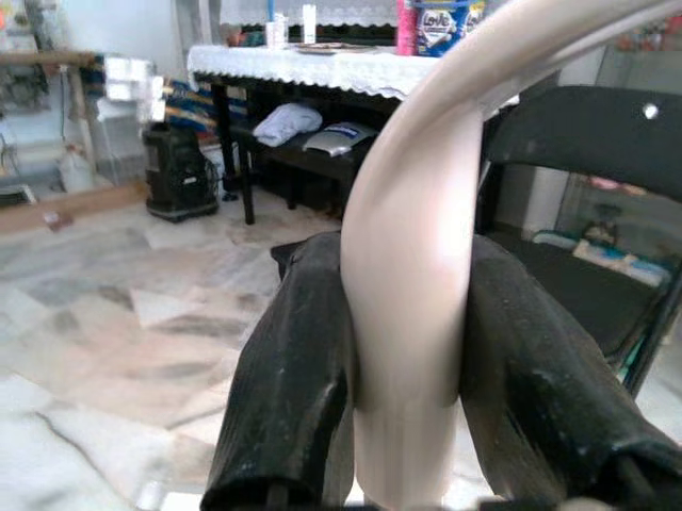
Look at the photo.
Comparing how far the surface at (406, 332) and the surface at (382, 94) are from the camera, the farther is the surface at (382, 94).
In the real scene, the surface at (435, 247) and the surface at (402, 182) are separated by 0.011 m, point to point.
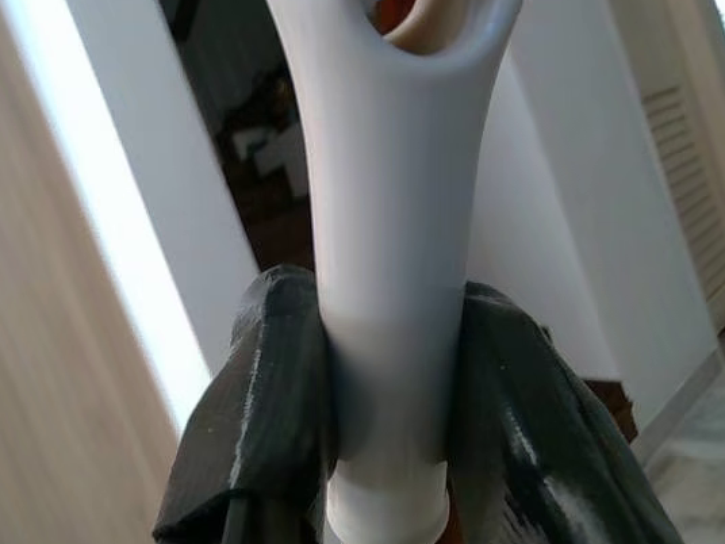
Comparing how far the surface at (164, 229) and the surface at (426, 122) are from the camera, the farther is the surface at (164, 229).
In the real scene, the surface at (37, 96) and the surface at (164, 229) are separated by 0.521 m, point to point.
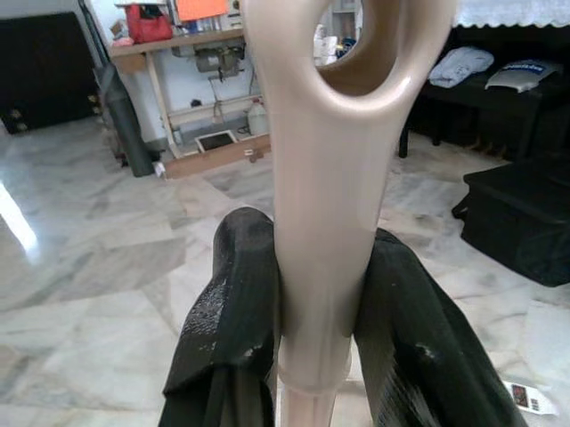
Comparing how far the surface at (140, 277) and the surface at (502, 328) are from the camera, the farther is the surface at (140, 277).
In the real scene, the surface at (83, 331) and the surface at (502, 328) are separated by 1.203 m, point to point.
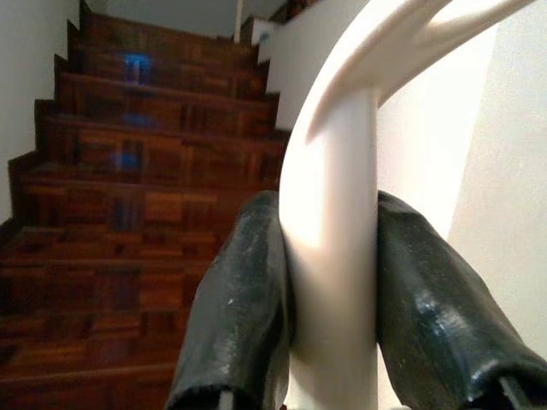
In the real scene, the surface at (6, 288) and the surface at (418, 65) are separated by 1.001 m, point to point.
